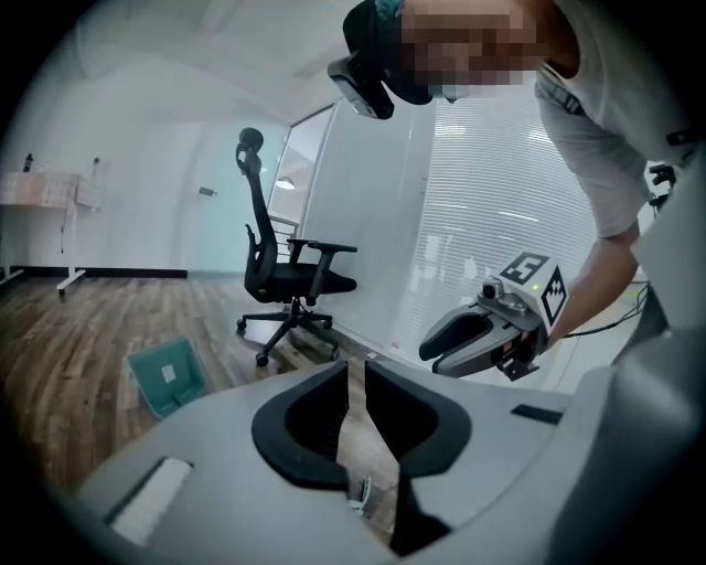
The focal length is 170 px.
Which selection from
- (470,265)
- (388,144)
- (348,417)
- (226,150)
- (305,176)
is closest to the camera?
(348,417)

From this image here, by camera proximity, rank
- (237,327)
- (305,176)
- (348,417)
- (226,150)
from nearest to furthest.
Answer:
(348,417) → (237,327) → (226,150) → (305,176)

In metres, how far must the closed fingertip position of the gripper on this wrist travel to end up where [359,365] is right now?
0.92

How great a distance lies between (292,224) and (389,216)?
194.8 centimetres

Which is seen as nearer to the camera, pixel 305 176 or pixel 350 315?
pixel 350 315

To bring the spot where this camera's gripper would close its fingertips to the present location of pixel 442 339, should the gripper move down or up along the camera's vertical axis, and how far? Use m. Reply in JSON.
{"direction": "down", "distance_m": 0.023}

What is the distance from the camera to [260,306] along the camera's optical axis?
1.39m

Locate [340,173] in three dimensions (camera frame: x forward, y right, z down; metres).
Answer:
(1.324, -0.136, -0.949)

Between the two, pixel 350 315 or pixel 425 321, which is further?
pixel 350 315

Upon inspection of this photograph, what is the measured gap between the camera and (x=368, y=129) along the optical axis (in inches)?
45.55

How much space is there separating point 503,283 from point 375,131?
157.8 cm

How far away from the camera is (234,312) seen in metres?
1.13

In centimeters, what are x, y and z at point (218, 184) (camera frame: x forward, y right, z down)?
(146.3, -159.5, -112.5)

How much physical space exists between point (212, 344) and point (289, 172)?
2476 millimetres

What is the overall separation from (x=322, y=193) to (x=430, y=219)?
101.3 cm

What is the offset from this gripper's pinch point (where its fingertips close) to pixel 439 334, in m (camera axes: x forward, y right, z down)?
(0.086, 0.100, 0.016)

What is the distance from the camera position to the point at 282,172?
2.09m

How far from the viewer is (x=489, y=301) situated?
7.28 inches

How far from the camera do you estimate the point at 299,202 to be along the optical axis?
2.43 metres

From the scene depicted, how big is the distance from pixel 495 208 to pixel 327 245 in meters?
0.95

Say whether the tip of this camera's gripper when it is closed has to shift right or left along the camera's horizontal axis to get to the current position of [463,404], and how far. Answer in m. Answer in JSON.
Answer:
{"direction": "right", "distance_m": 0.036}

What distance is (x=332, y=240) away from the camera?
1.36 meters

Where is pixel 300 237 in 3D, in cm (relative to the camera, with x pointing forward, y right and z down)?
(159.5, -55.1, -43.3)

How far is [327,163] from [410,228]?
1.10 m

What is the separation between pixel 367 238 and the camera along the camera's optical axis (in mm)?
1179

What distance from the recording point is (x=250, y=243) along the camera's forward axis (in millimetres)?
775

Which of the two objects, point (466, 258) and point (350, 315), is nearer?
point (466, 258)
